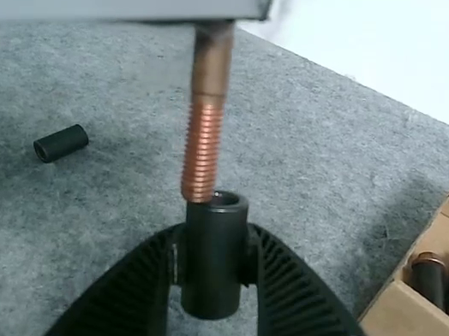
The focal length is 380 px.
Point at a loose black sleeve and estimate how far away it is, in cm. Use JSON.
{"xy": [61, 144], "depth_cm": 27.8}
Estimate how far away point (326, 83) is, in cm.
44.9
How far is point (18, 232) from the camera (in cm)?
22.9
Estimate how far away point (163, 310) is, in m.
0.094
